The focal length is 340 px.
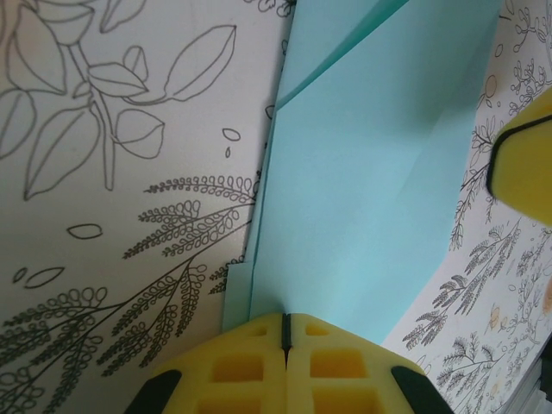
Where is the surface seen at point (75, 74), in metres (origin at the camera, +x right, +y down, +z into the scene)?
(-0.034, -0.022, 0.055)

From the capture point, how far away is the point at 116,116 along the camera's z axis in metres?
0.060

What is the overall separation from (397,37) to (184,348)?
0.329ft

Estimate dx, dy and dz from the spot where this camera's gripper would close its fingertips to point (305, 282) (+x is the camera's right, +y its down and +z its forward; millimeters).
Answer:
(6, -13, 2)

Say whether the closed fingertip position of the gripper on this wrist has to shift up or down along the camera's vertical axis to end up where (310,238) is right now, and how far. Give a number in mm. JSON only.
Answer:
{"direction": "up", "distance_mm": 26}

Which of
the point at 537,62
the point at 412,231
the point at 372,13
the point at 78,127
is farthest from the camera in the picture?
the point at 537,62

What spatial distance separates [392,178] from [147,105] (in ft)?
0.254

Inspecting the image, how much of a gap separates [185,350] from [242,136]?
52 mm

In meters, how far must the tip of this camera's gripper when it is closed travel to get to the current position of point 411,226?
0.063

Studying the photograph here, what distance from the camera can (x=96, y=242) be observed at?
2.47 inches

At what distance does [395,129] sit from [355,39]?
0.100ft

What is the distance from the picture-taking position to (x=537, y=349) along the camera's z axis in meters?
0.270

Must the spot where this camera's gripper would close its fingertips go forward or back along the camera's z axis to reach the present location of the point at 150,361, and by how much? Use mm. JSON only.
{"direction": "back", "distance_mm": 19}

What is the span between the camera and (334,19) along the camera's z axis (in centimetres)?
8.1

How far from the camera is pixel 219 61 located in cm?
6.9

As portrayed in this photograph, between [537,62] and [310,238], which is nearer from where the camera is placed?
[310,238]

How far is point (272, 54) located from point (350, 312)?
3.33 inches

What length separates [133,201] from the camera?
0.065 metres

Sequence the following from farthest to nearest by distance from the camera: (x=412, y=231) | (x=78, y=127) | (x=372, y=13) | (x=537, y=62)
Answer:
(x=537, y=62)
(x=412, y=231)
(x=372, y=13)
(x=78, y=127)

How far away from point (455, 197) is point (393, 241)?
0.040m

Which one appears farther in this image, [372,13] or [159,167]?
[372,13]

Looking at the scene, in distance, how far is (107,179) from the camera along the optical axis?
6.2cm

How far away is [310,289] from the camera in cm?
9.8

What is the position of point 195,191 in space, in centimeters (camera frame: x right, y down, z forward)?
(-1.8, -0.3, 7.2)

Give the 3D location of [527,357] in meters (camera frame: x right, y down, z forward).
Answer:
(0.192, 0.116, 0.258)

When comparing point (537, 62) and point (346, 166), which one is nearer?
point (346, 166)

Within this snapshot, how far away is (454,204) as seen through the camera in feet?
0.454
